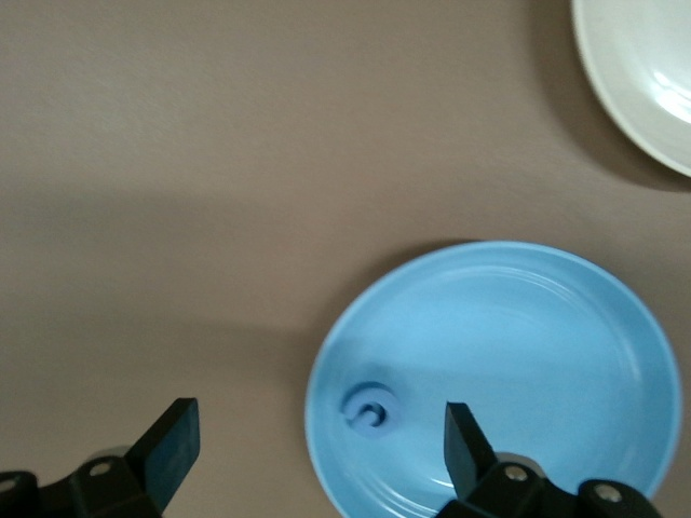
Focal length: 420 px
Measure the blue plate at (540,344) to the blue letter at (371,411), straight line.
10.3 centimetres
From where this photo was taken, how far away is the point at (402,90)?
22.0 centimetres
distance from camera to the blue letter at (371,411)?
23.8 centimetres
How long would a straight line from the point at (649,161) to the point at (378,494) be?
24.3 centimetres
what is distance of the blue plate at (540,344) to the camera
23.7 centimetres
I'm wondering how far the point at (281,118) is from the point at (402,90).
6.6 centimetres
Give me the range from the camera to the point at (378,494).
25.1 centimetres
